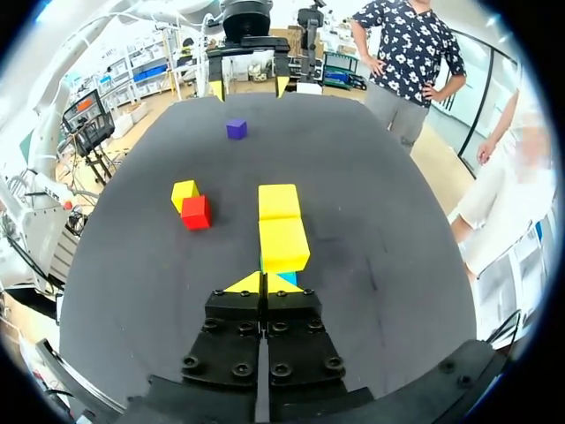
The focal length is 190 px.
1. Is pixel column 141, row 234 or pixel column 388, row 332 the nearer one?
pixel column 388, row 332
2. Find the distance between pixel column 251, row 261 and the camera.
20.1 cm
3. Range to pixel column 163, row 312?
15.7 cm
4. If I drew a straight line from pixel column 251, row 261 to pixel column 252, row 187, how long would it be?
11.3 cm
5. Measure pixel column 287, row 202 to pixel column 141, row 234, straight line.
21.6 cm
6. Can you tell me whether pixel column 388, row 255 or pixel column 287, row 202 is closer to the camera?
pixel column 287, row 202
